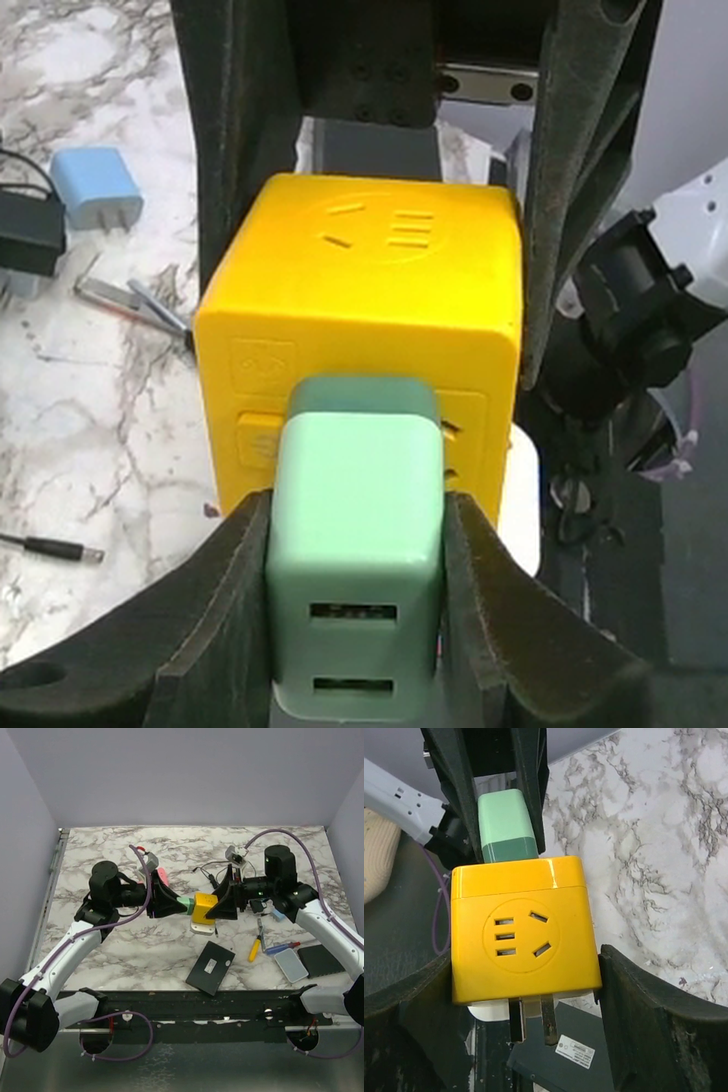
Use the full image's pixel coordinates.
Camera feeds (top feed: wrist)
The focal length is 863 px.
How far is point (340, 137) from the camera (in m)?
0.644
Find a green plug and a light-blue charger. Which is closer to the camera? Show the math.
Green plug: at (354, 527), depth ~ 12.3 cm
Light-blue charger: at (99, 189), depth ~ 50.5 cm
Comparison: 12.3 < 50.5
Answer: green plug
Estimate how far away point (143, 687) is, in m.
0.069
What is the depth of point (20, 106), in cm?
55.3
